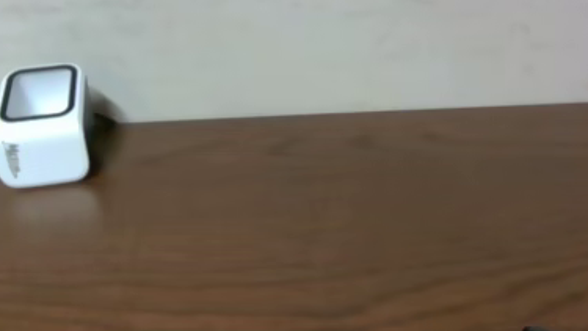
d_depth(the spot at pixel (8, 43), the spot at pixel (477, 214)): 0.138 meters
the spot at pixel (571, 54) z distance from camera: 0.610 meters
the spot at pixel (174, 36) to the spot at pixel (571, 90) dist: 0.466 meters
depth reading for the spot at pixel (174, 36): 0.573 meters
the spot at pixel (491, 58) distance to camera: 0.607 meters
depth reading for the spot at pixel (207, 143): 0.553 meters
